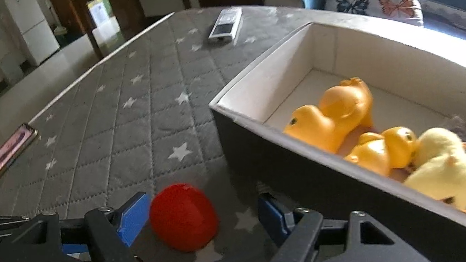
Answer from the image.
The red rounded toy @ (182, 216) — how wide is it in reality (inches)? 2.2 in.
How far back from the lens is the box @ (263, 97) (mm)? 247 mm.
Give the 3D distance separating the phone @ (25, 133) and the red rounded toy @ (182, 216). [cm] 37.6 cm.
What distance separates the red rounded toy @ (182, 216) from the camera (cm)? 18.7 cm.
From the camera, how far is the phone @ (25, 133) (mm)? 391 mm.
